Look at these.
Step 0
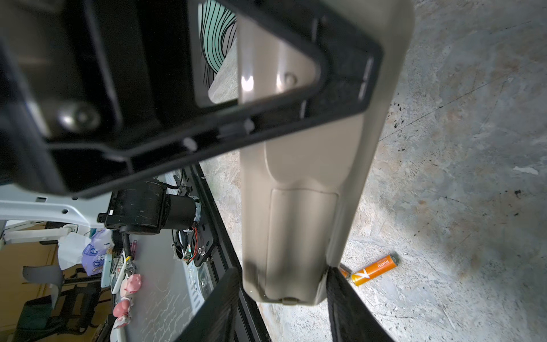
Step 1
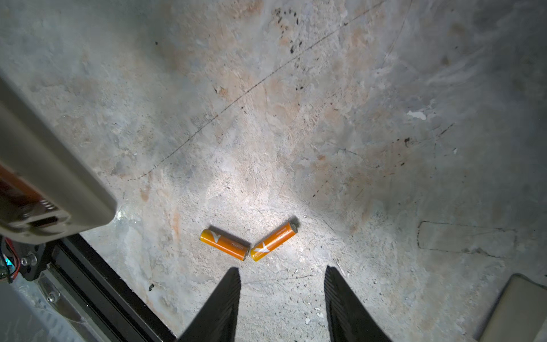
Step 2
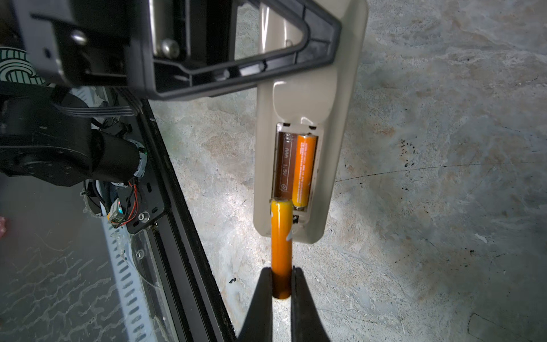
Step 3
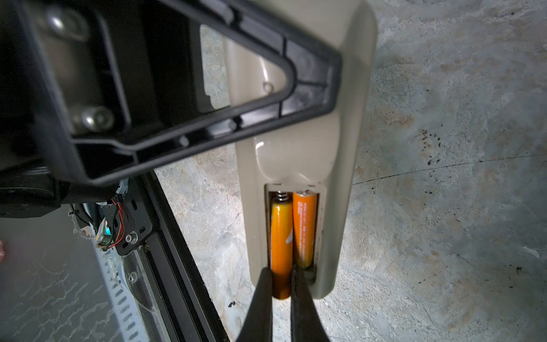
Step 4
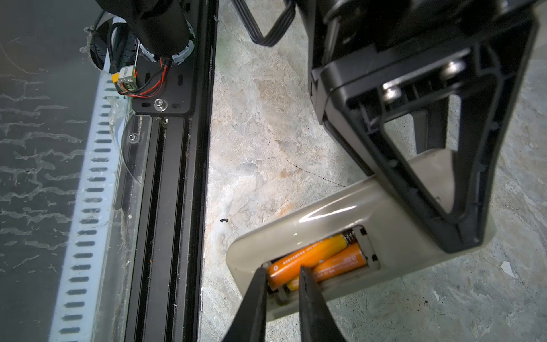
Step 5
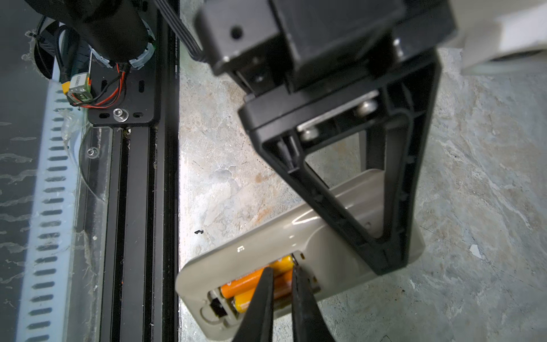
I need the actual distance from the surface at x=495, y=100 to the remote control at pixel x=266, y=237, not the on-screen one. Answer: About 47.4 centimeters.
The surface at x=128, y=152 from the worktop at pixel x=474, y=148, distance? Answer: About 50.3 centimeters.
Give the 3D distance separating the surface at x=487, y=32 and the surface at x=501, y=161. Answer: About 36.0 centimeters.
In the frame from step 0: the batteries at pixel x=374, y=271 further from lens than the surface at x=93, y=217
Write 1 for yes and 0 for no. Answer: 0
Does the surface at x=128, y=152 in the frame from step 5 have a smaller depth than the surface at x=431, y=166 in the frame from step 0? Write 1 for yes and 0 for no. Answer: 0
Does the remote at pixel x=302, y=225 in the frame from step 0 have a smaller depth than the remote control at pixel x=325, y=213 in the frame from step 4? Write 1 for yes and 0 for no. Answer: 1
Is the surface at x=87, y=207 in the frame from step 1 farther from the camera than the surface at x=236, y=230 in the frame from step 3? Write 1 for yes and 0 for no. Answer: 0
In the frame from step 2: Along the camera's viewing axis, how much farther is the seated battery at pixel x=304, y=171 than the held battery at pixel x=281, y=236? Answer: About 2.4 centimeters.
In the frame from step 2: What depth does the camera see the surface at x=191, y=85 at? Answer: About 8.2 centimeters.
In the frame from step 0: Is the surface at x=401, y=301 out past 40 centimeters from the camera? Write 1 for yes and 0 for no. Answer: 0
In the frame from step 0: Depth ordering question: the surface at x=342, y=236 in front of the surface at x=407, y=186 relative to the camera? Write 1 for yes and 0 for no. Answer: 1
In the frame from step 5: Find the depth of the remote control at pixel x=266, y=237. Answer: About 9.6 centimeters.
